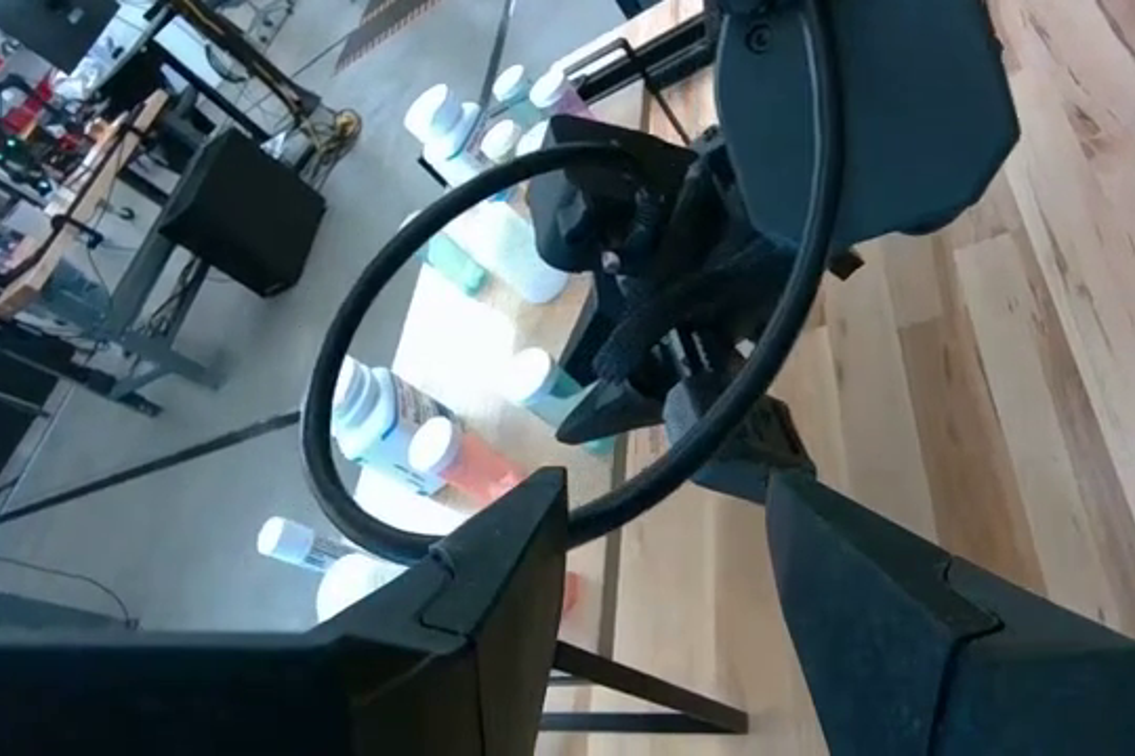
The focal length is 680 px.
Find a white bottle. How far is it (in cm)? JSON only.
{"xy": [383, 408], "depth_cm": 34.4}
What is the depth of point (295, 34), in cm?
460.5
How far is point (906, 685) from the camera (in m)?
0.066
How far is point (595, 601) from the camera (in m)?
0.292
